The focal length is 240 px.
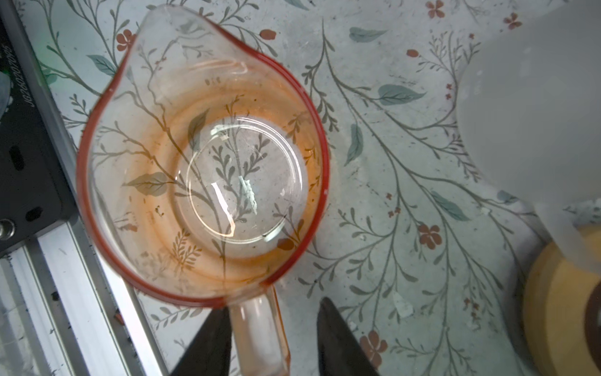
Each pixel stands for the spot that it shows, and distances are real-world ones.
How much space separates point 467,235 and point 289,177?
0.119 m

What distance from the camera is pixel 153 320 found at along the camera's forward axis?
0.146 m

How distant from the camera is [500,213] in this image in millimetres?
173

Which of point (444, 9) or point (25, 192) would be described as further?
point (444, 9)

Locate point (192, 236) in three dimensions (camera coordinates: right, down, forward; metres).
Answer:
(-0.065, 0.027, 0.141)

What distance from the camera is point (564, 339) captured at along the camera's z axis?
0.147 m

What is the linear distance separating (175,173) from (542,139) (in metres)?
0.191

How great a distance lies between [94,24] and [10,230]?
0.445ft

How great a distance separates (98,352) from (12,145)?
131mm

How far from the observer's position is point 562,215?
0.517 ft

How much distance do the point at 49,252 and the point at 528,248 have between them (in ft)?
0.999

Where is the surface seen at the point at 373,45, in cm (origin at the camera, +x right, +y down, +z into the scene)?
(5.0, -9.3, 17.0)

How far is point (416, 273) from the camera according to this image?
16.5 cm

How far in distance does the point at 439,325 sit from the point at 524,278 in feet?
0.202

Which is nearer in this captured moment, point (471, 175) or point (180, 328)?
point (180, 328)

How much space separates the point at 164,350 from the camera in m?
0.146

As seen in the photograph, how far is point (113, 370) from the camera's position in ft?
0.469

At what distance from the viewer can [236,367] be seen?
0.150 meters

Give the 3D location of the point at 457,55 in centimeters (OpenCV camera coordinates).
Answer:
(10.8, -8.7, 17.5)

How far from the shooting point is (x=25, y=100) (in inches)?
5.43
